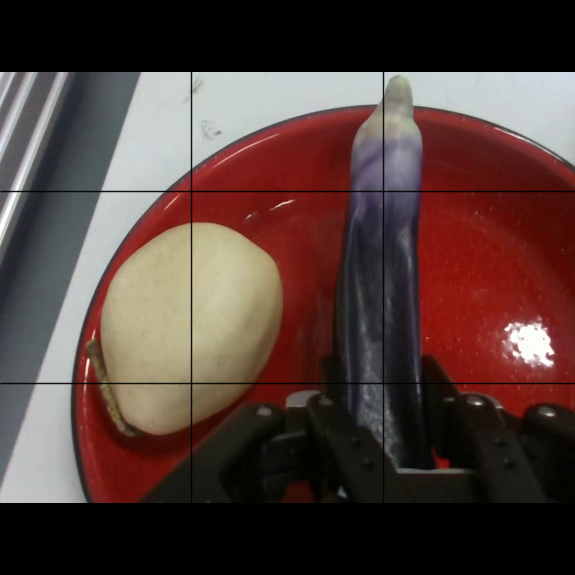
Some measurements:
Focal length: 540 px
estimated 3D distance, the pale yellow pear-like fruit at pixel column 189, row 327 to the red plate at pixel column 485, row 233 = 14.8cm
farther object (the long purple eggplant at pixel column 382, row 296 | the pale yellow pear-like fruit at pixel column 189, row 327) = the pale yellow pear-like fruit
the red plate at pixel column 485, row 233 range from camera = 25.9cm
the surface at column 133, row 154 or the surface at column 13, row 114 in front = the surface at column 133, row 154
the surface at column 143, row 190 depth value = 31.2cm
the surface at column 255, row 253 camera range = 22.4cm
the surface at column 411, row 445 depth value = 15.6cm
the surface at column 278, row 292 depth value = 23.5cm
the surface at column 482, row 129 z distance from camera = 24.6cm
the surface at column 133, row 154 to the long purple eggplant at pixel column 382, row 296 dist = 21.0cm
